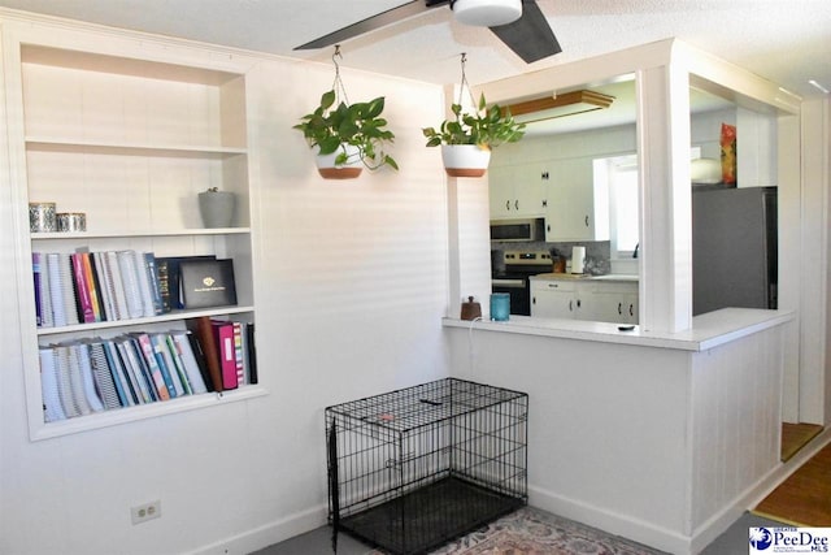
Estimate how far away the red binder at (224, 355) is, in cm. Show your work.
Opposite edges: (221, 320), (232, 389)
True span ~ 30.5 cm
Span in pixels = sqrt((232 - 221)**2 + (389 - 320)**2) = 70 px
Focal length ~ 640 px
Distance from the camera = focal length * true span / span in pixels = 640 * 30.5 / 70 = 278.9 cm
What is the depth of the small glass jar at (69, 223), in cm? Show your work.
Opposite edges: (56, 222), (86, 222)
True span ~ 11.6 cm
Span in pixels = 86 - 56 = 30 px
Distance from the camera = focal length * true span / span in pixels = 640 * 11.6 / 30 = 247.5 cm
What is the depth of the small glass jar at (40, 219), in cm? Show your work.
Opposite edges: (42, 202), (42, 233)
True span ~ 11.3 cm
Span in pixels = 233 - 202 = 31 px
Distance from the camera = focal length * true span / span in pixels = 640 * 11.3 / 31 = 233.3 cm
